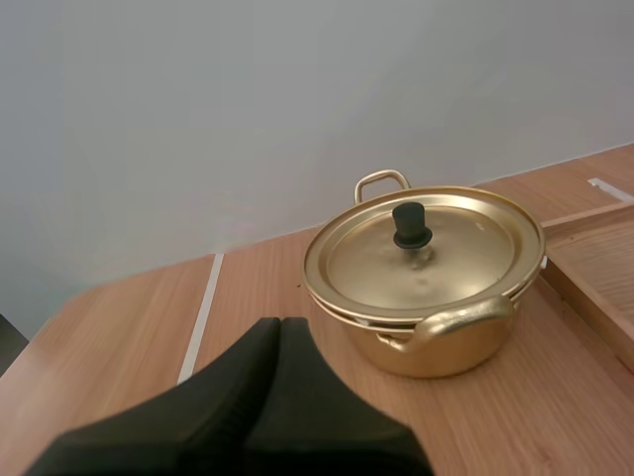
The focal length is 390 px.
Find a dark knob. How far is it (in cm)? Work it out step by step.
Location: (412, 235)
Edge pixels: (411, 202), (413, 248)
Apparent size = √((413 - 411)² + (248 - 202)²) = 46 px
Real size ≈ 3.2 cm
Depth = focal length × real size / apparent size = 390 × 3.2 / 46 = 27.1 cm
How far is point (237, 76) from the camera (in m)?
0.400
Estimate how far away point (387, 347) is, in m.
0.244
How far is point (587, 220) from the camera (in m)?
0.338
